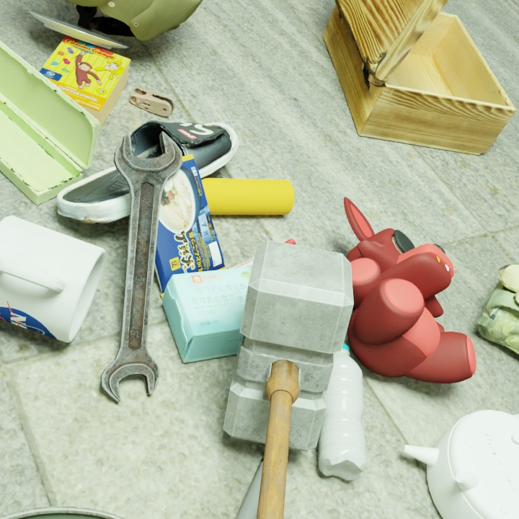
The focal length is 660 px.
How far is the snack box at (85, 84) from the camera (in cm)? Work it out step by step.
Edges: (54, 49), (119, 96)
Actual size ≈ 10.2 cm
Apparent size = sqrt((119 - 54)^2 + (96 - 49)^2) = 80 px
Depth = focal length * actual size / apparent size = 660 * 10.2 / 80 = 84.1 cm
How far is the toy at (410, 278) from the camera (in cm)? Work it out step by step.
Edges: (345, 198), (469, 378)
Actual size ≈ 23.7 cm
Apparent size = sqrt((469 - 345)^2 + (378 - 198)^2) = 219 px
Depth = focal length * actual size / apparent size = 660 * 23.7 / 219 = 71.4 cm
